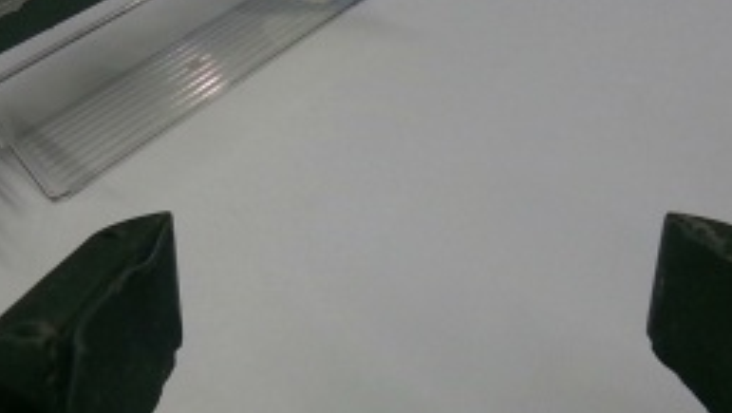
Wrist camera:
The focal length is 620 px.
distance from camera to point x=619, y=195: 0.247 meters
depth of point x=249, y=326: 0.237 meters
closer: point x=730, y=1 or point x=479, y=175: point x=479, y=175
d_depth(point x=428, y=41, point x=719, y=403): 0.284 meters
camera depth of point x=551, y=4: 0.370 meters
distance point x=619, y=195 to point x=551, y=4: 0.169 meters
